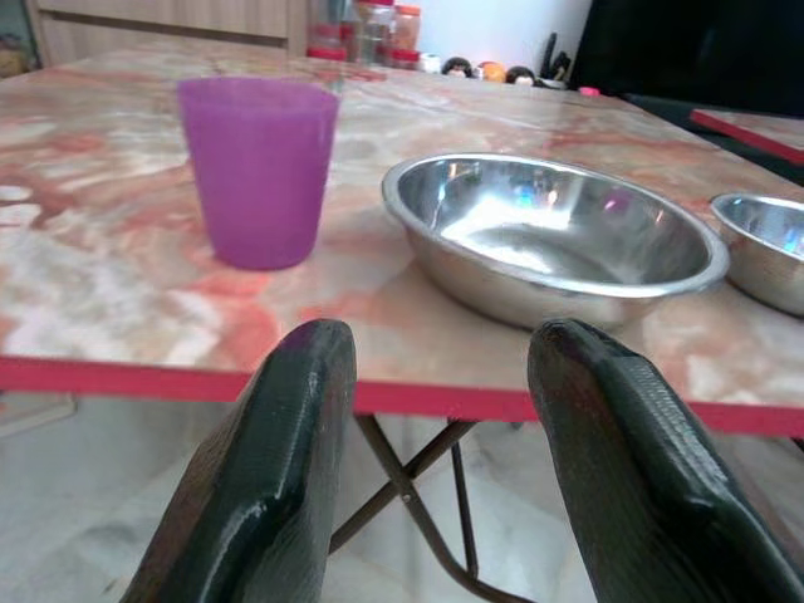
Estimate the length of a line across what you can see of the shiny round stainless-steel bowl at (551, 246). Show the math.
Actual size ≈ 14.8 cm
Endpoints: (405, 226), (726, 270)
Size in pixels = sqrt((726 - 405)^2 + (270 - 226)^2) = 324 px
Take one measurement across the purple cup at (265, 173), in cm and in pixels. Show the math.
Actual size ≈ 6.2 cm
Endpoints: (195, 173), (327, 173)
Size in pixels = 327 - 195 = 132 px
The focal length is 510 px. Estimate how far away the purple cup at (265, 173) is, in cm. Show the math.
Depth = focal length * actual size / size in pixels = 510 * 6.2 / 132 = 24.0 cm
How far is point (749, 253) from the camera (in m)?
0.29
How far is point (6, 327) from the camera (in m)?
0.20
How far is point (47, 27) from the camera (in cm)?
118.7
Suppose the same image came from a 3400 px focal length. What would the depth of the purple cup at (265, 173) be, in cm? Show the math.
Depth = focal length * actual size / size in pixels = 3400 * 6.2 / 132 = 159.7 cm
